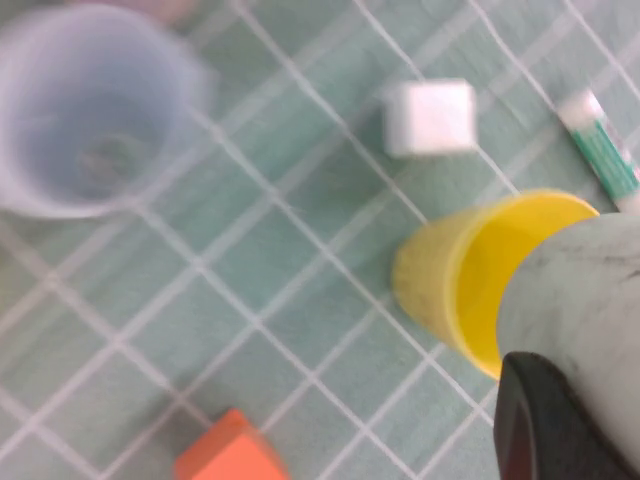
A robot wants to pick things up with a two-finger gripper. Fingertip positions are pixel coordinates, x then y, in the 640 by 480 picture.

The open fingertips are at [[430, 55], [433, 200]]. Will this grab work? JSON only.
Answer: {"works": false, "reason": "blocked"}

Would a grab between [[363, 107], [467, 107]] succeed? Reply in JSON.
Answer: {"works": true}

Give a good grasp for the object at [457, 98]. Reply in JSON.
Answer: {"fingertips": [[351, 108], [482, 146]]}

